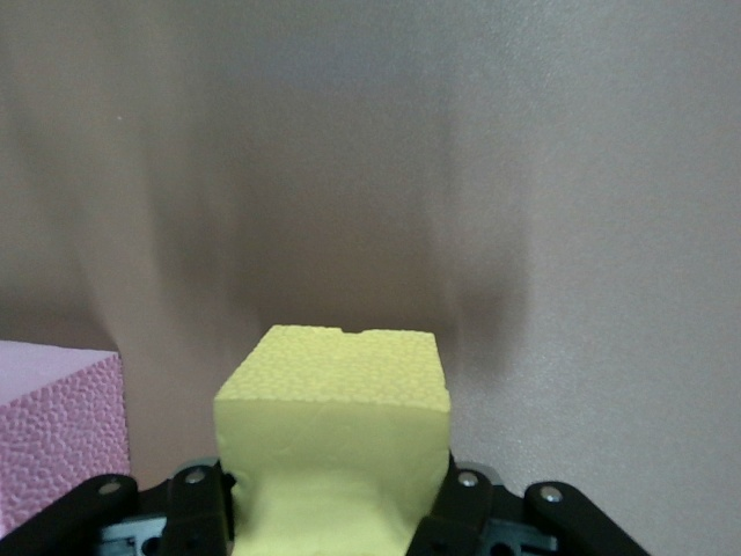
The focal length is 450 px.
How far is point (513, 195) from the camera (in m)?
0.159
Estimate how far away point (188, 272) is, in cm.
18.5
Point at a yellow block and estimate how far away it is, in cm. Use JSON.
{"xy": [332, 417], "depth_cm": 10.9}
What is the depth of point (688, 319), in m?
0.156
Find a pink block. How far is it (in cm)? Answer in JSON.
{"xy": [63, 417], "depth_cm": 16.7}
